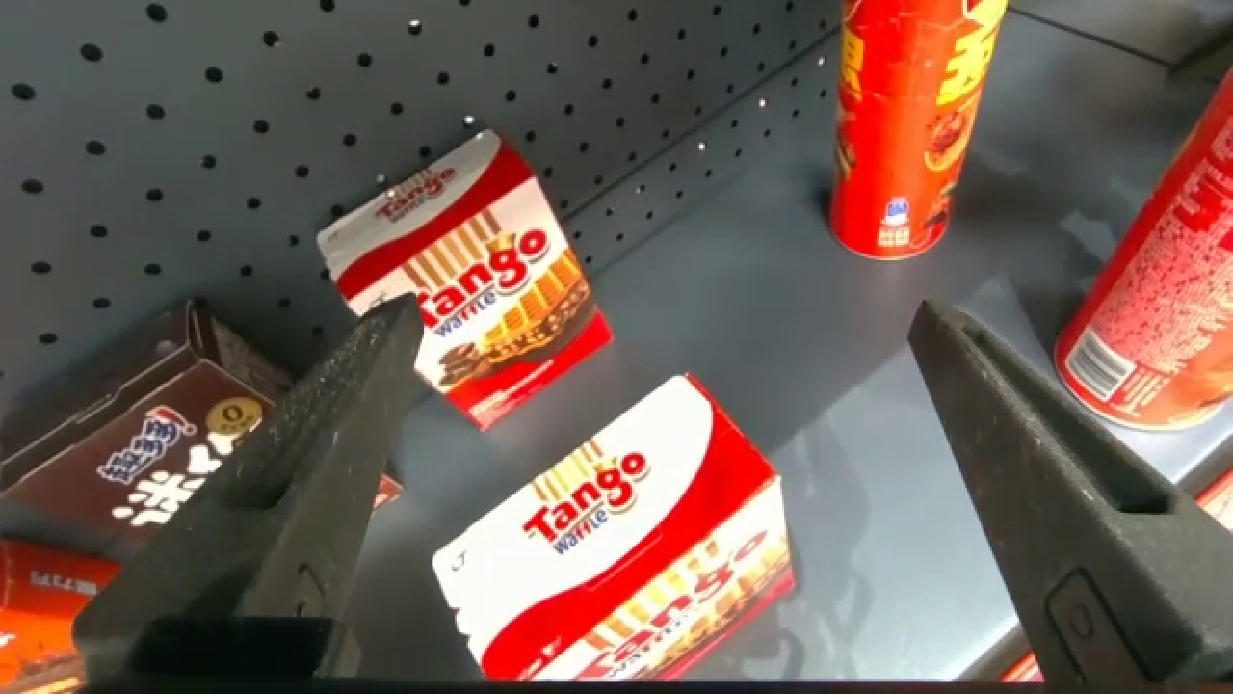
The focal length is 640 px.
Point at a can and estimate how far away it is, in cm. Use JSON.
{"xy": [918, 41], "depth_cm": 25.5}
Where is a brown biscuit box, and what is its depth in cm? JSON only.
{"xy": [118, 444], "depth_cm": 25.2}
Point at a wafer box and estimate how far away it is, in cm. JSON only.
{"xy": [455, 241], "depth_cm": 27.9}
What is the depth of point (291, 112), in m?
0.261
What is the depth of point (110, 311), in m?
0.270
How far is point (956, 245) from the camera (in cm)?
36.0
